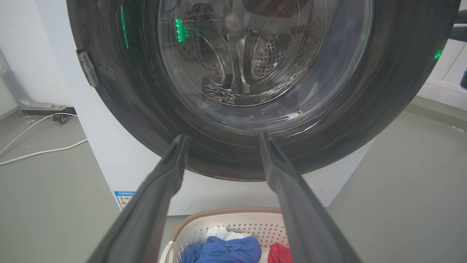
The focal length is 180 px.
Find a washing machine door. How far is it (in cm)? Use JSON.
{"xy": [365, 120], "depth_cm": 30.0}
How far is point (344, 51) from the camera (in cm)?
29.5
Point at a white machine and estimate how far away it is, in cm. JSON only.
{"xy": [110, 153], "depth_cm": 35.6}
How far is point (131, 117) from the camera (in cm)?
27.4
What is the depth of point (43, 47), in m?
0.719
